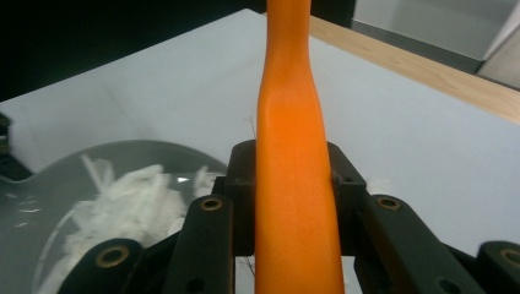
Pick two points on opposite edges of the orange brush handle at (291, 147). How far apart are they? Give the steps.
Real span ≈ 2.3 cm
Edges: (256, 147), (326, 147)
Span in the image = 326 − 256 = 70 px
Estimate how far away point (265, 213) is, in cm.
7.4
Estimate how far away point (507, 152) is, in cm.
25.1
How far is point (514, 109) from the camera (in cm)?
31.6
